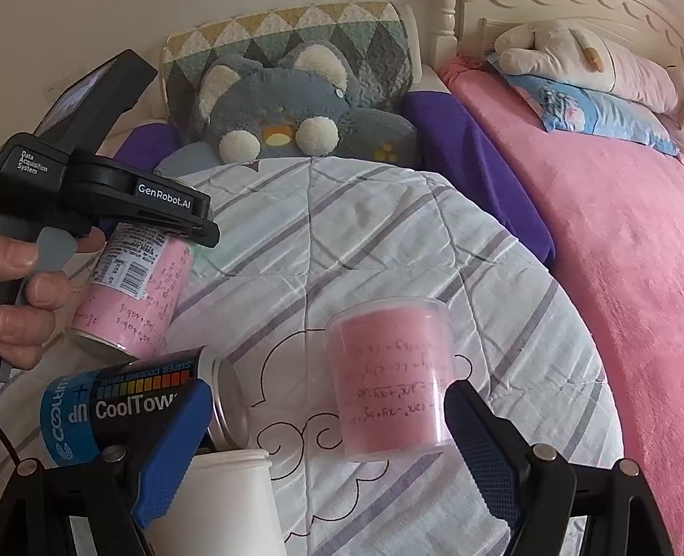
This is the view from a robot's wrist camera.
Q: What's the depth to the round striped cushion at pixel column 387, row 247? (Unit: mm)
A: Looks like 250 mm.
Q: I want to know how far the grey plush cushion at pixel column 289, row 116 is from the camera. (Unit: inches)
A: Estimated at 27.5 in.
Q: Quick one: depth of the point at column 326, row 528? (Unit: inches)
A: Depth: 5.5 in.
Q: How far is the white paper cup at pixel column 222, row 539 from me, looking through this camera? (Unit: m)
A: Maybe 0.097 m.
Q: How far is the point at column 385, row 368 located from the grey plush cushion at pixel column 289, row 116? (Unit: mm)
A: Looks like 701 mm.
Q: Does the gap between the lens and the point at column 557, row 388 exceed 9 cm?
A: Yes.
